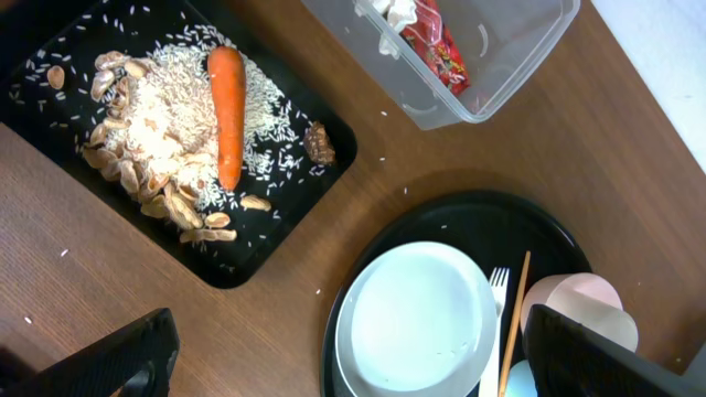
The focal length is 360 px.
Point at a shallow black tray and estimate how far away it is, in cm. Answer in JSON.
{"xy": [330, 143], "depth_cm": 34.9}
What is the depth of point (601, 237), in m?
0.48
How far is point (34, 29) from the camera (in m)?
0.29
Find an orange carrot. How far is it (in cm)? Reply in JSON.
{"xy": [225, 110], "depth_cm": 31.7}
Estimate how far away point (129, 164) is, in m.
0.31
